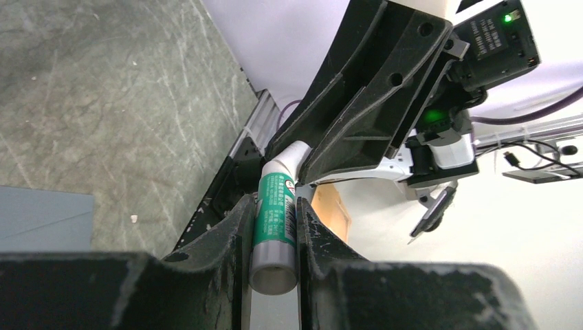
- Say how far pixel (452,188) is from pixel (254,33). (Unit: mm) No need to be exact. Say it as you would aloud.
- Five hundred eighty millimetres.
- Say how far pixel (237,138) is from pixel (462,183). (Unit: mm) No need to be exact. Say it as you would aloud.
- Eight hundred fifty-five millimetres.
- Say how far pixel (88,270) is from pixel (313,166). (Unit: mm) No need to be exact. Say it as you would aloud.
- One hundred thirty-five millimetres.
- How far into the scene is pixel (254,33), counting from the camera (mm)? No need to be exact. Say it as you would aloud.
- Six hundred seventy-five millimetres.
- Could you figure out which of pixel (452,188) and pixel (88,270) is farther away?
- Pixel (452,188).
